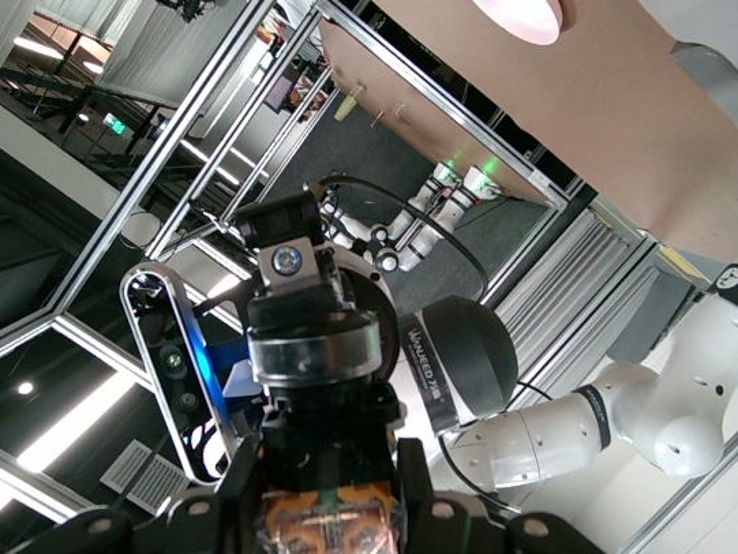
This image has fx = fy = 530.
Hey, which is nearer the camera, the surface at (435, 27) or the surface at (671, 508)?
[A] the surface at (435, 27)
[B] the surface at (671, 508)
A
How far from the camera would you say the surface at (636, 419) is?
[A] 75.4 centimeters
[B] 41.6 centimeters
A
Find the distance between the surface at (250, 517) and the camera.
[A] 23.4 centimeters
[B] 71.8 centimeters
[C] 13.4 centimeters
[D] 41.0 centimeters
C
